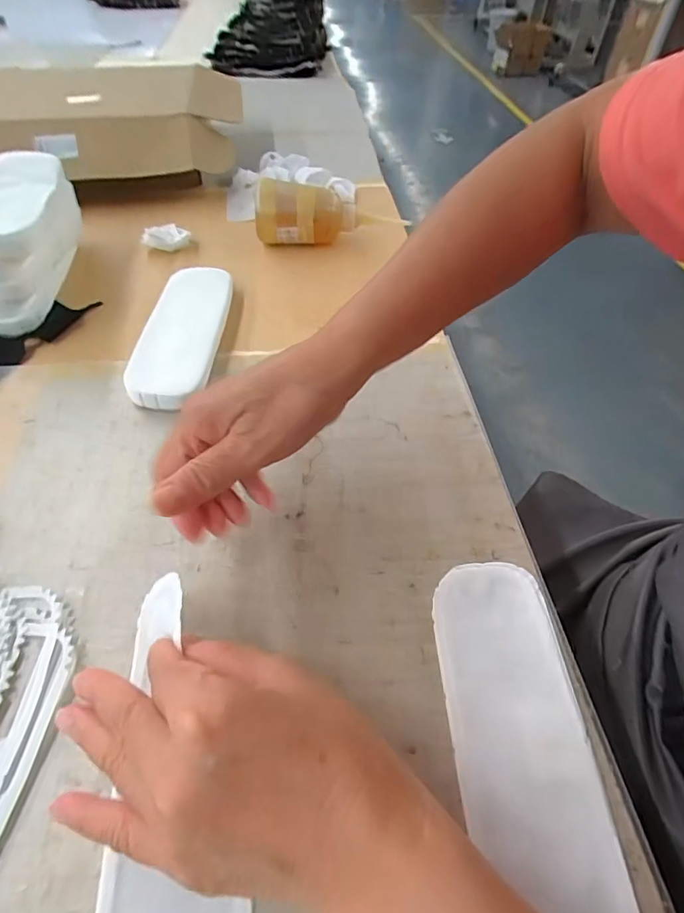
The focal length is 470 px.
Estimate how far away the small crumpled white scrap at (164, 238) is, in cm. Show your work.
Opposite edges: (142, 242), (191, 234)
Physical span ≈ 6.0 cm
Span in the image = √((191 − 142)² + (242 − 234)²) = 50 px
Distance = focal length × physical span ÷ span in the image = 470 × 6.0 ÷ 50 = 56.4 cm
